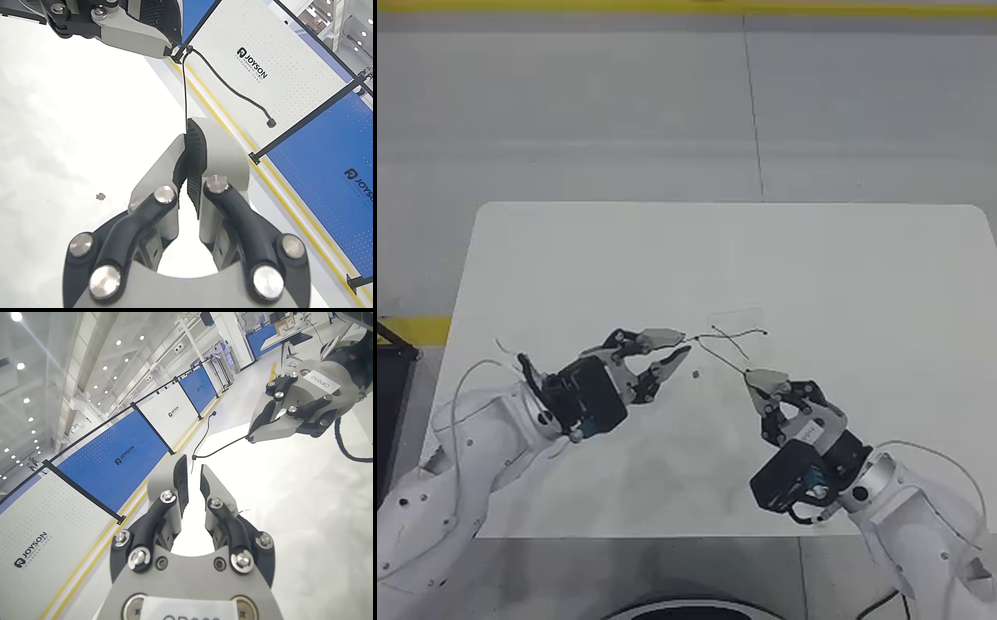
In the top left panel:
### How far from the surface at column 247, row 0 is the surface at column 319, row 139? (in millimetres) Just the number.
1241

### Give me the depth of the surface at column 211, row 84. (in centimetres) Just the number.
200.6

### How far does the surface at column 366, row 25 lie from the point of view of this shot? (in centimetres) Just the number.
519.4

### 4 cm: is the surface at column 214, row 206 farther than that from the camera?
yes

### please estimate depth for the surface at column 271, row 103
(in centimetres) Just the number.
179.0

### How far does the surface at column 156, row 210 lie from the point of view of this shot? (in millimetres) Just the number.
84

